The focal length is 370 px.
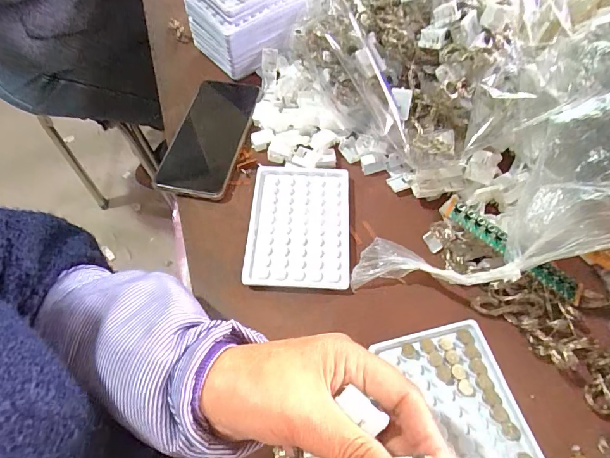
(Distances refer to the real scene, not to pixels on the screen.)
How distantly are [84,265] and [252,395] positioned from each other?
8.15 inches

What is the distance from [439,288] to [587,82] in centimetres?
19.7

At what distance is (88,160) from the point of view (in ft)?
4.861

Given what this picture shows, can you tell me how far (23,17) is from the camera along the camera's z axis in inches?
24.31

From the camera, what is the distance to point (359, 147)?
400mm

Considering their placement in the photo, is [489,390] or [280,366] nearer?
[280,366]

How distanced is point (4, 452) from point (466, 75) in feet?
1.314

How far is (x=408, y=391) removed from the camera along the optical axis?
0.205 m

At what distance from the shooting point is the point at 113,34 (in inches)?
29.31

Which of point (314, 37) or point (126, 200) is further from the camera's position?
point (126, 200)

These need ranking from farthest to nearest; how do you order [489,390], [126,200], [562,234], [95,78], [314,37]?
[126,200]
[95,78]
[314,37]
[489,390]
[562,234]

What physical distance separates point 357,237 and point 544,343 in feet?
0.567

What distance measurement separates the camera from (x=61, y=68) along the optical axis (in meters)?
0.686

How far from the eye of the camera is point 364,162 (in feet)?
1.312

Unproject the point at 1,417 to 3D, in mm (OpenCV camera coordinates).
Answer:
(-144, 89, 175)

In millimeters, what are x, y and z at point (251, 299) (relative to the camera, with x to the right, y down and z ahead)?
(-48, 63, 337)

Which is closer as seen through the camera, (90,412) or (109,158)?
(90,412)

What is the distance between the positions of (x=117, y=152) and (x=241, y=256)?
1271 millimetres

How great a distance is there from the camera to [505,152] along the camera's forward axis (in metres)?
0.406

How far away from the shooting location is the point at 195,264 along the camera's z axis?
13.81 inches

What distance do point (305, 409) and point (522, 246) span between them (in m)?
0.184

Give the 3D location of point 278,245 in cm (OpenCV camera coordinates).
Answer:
(-2.6, 1.6, 35.4)

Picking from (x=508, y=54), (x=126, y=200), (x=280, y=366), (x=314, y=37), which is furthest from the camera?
(x=126, y=200)
